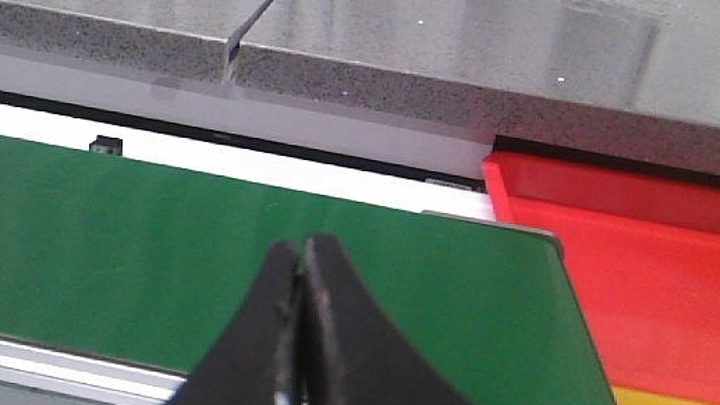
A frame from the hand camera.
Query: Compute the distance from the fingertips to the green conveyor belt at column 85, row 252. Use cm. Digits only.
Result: 22.3
